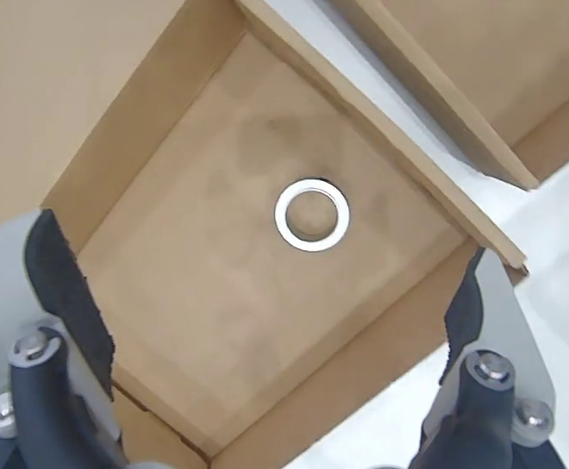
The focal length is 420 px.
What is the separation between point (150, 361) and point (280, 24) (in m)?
0.272

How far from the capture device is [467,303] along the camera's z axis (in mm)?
107

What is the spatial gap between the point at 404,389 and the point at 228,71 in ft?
0.876

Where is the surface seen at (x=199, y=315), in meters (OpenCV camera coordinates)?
(-0.066, 0.063, 0.320)

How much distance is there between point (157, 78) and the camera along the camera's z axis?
0.764ft

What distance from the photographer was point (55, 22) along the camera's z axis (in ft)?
0.840

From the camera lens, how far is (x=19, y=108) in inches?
10.53

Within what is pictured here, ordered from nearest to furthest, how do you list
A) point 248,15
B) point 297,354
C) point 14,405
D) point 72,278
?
point 14,405 → point 72,278 → point 248,15 → point 297,354

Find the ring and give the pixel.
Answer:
(313, 215)

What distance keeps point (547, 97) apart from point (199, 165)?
0.750 feet

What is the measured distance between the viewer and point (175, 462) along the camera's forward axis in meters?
0.332

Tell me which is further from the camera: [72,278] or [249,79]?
[249,79]

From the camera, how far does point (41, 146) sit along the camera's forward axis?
0.816 feet

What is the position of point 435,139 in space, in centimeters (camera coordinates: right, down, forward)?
(9.9, -6.2, 27.1)

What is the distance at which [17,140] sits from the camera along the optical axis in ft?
0.863

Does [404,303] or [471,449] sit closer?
[471,449]

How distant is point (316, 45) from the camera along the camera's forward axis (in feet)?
0.864

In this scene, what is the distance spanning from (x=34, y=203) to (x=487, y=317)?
0.255m
